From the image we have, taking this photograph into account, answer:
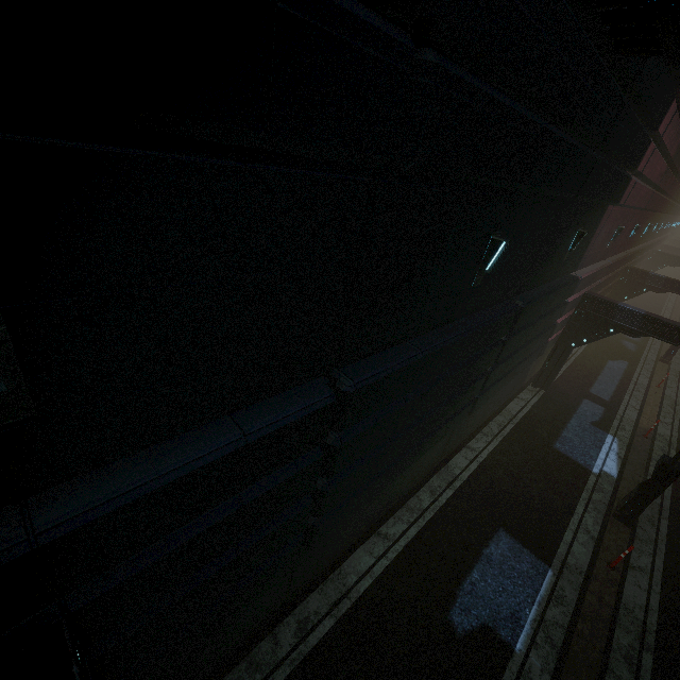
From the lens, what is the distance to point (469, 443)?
12.3 m

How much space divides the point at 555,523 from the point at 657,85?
1105 cm

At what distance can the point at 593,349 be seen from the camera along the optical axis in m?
22.0

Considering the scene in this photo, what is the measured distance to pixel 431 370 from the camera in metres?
5.73

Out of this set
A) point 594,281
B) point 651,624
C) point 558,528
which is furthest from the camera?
point 594,281

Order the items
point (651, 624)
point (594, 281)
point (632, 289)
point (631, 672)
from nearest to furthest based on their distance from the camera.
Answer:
point (631, 672), point (651, 624), point (594, 281), point (632, 289)

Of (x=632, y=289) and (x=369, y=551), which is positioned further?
(x=632, y=289)

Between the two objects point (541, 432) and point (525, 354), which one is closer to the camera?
point (525, 354)

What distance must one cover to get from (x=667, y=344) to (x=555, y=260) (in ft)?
81.7

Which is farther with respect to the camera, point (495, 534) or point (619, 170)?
point (495, 534)

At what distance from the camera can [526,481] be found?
1120 centimetres

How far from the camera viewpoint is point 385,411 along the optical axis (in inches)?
208

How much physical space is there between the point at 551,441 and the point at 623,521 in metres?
3.29

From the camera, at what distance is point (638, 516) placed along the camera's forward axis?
33.1 feet

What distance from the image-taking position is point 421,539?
8.84 m

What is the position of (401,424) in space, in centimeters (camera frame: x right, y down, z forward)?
(107, 148, 595)

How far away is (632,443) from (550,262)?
1053cm

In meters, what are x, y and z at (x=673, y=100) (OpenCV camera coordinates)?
(8.47, -6.09, 8.65)

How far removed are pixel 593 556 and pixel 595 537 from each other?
74cm

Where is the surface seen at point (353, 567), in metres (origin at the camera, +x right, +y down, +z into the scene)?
(0.31, 5.32, 7.94)

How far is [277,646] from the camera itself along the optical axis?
648 cm

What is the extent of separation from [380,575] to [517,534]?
14.1 ft

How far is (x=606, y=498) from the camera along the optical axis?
1122 cm
